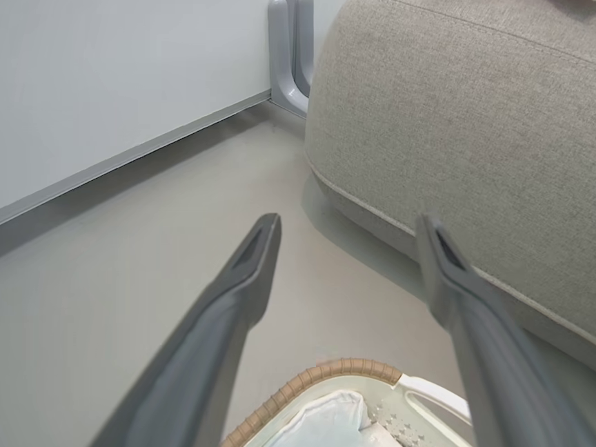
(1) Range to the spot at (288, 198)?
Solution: ~0.556 m.
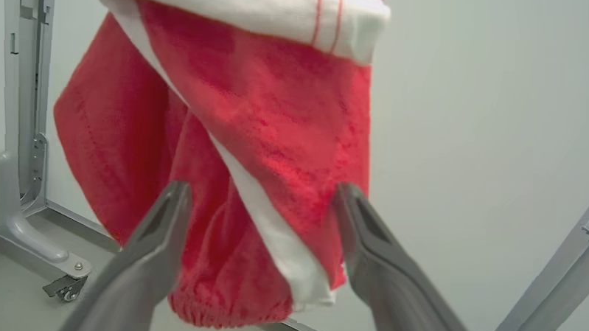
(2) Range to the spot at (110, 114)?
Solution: ~0.139 m.
